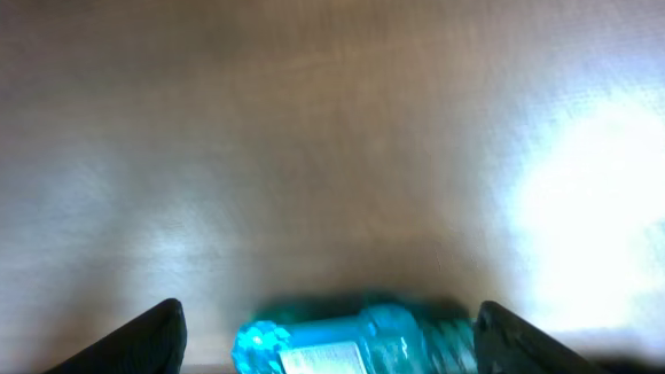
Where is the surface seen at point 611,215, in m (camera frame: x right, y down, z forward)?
(0.153, 0.015, 0.204)

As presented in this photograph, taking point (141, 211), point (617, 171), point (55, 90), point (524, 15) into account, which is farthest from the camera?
point (141, 211)

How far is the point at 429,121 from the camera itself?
0.195 metres

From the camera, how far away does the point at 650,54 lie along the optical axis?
16.6 cm

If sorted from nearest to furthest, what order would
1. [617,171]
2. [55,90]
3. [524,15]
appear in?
[524,15], [617,171], [55,90]

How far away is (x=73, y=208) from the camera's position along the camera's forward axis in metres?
0.260

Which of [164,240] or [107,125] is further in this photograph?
[164,240]

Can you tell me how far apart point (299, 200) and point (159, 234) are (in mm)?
109

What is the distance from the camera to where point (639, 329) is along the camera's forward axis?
239 mm

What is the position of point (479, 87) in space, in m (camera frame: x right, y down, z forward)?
(0.073, -0.049, 0.184)

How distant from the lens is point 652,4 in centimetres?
15.8

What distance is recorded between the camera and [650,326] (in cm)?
23.6

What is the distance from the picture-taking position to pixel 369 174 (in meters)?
0.214

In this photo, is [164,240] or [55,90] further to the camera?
[164,240]

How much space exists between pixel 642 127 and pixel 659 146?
0.046ft

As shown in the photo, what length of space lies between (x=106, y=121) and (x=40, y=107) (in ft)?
0.144

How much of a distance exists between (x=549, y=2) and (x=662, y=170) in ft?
0.347

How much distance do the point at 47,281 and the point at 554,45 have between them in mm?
387

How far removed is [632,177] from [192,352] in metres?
0.338

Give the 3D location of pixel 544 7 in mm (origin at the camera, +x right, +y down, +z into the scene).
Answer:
(94, -80, 164)

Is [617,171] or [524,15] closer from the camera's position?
[524,15]

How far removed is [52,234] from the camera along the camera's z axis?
274mm

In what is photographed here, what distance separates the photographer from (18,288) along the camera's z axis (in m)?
0.309
